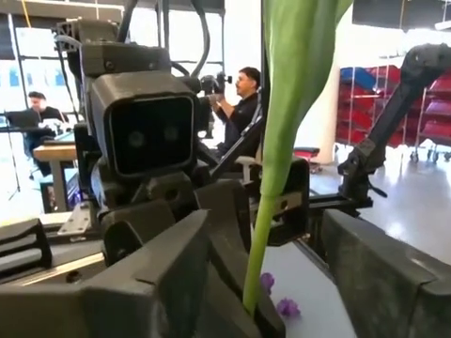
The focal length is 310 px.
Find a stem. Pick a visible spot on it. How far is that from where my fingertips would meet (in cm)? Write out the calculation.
Where the fingertips would meet: pixel (266, 225), depth ≈ 11.0 cm
Stem: pixel (267, 200), depth ≈ 10.8 cm
Forward = object depth - fingertip depth = 10.8 - 11.0 = -0.2 cm
Right of the fingertips ≈ 0.0 cm
Down from the fingertips ≈ -0.9 cm
Distance = √(forward² + right² + down²) = √((-0.2)² + 0.0² + (-0.9)²) = 0.9 cm
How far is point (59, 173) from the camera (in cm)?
171.2
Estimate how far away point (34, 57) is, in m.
3.626
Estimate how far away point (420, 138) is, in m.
5.167
